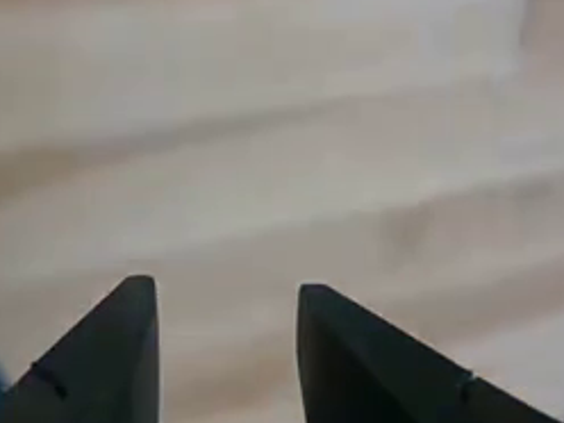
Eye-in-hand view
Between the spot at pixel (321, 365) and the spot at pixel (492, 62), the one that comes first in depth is the spot at pixel (321, 365).
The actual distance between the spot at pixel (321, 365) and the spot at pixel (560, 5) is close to 32 centimetres.
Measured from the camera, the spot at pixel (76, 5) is 25 centimetres away.
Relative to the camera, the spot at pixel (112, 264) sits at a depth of 30 centimetres.
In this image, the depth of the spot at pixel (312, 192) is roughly 34 centimetres.
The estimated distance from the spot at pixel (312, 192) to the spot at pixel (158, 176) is 8 centimetres.
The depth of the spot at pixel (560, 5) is 37 centimetres.
